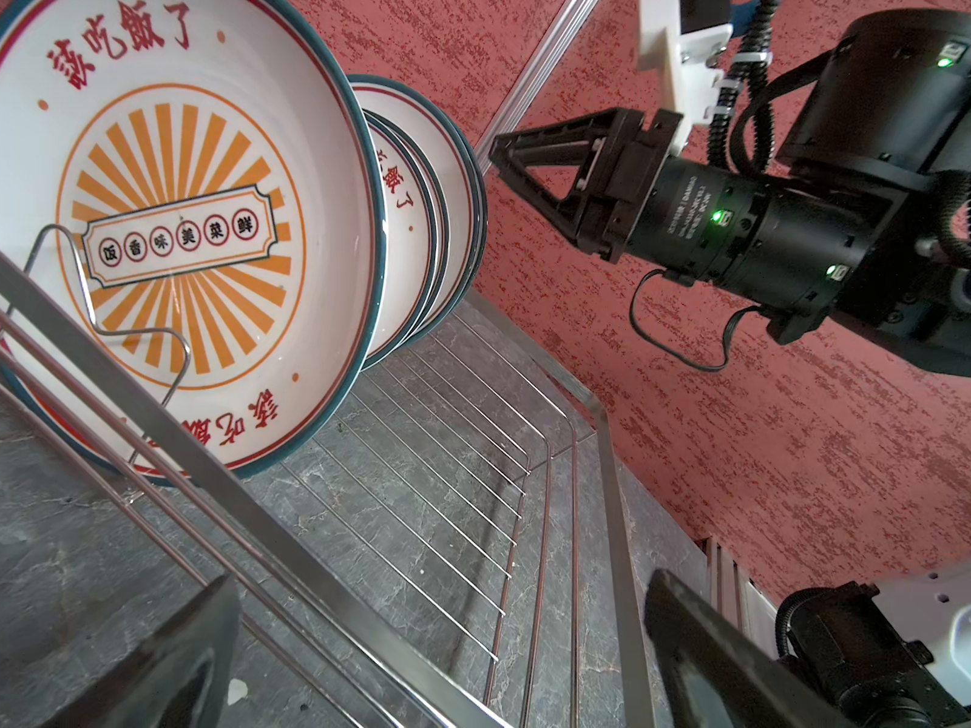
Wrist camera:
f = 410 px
The horizontal offset in the image from the tool tip to the sunburst plate at (181,240) is 12 cm left.
Along the camera's viewing axis, the sunburst plate at (181,240) is 19 cm out.
According to the wrist camera, the sunburst plate at (181,240) sits relative to the claw's center line at 5 cm up.
